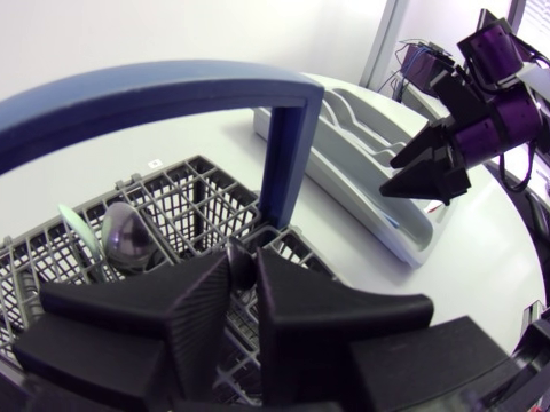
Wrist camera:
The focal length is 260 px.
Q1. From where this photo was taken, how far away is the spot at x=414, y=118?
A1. roughly 27.9 inches

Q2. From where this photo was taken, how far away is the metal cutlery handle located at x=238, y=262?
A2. roughly 4.0 inches

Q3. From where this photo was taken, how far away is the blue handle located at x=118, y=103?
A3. roughly 1.5 inches

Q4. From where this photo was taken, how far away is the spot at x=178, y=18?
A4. roughly 16.9 inches

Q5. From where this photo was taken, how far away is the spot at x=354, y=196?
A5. roughly 12.2 inches

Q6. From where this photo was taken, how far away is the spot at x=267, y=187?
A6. roughly 5.1 inches

